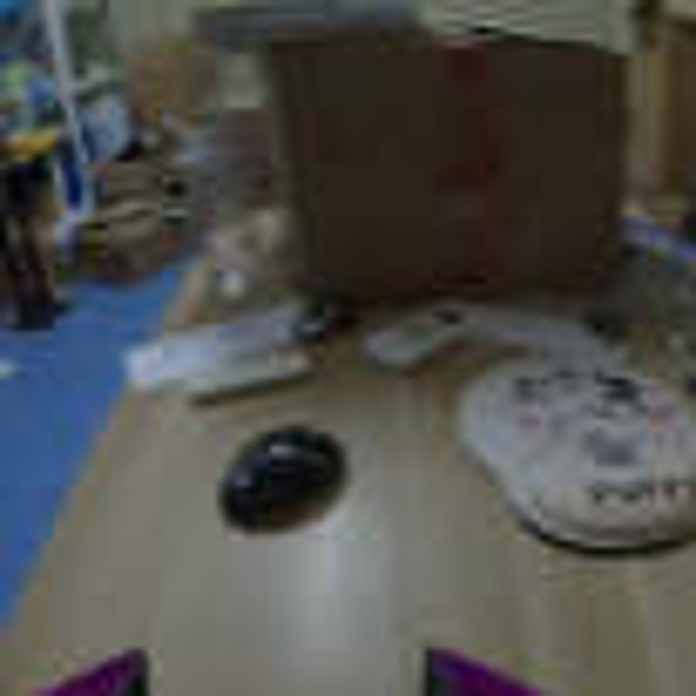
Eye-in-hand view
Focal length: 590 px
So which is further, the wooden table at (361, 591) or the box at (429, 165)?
the box
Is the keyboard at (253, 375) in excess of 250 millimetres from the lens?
yep
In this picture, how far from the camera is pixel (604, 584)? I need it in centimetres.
34.0 centimetres
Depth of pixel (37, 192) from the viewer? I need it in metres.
2.815 metres
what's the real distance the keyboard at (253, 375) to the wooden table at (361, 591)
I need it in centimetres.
27.1 centimetres
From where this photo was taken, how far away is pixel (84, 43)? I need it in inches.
122.3 inches
